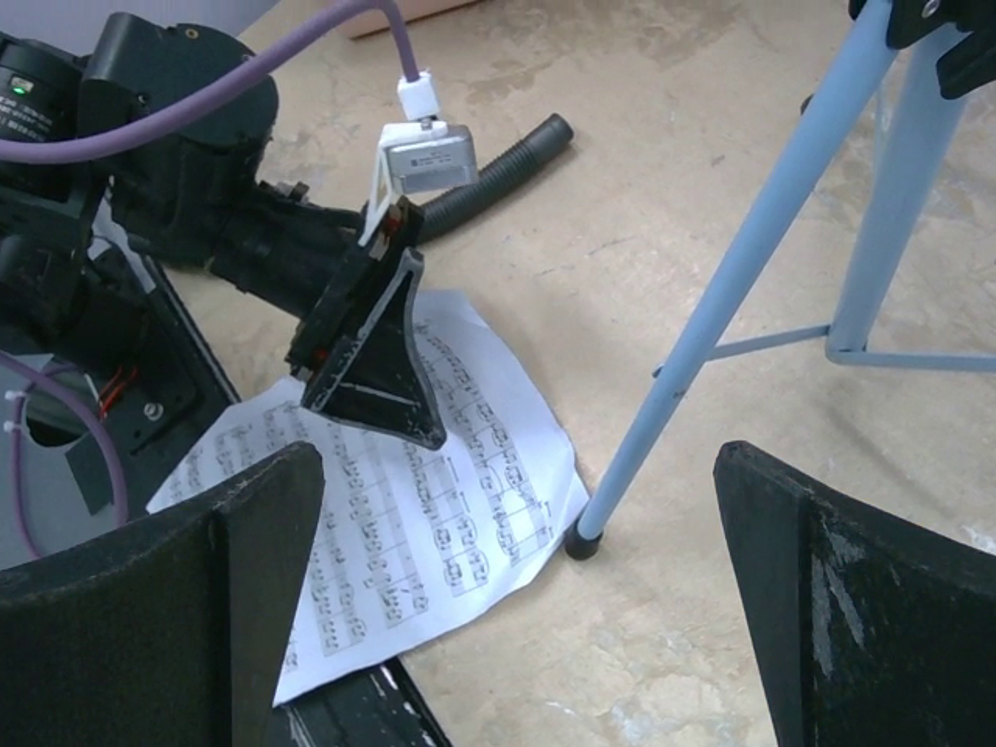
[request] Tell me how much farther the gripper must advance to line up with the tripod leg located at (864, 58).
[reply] 85 mm
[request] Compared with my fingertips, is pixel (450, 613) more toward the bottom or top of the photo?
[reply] bottom
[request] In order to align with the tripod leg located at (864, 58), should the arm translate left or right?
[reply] right
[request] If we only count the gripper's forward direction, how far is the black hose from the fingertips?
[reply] 355 mm
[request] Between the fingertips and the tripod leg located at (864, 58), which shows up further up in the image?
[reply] the tripod leg located at (864, 58)
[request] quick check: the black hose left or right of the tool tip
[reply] right
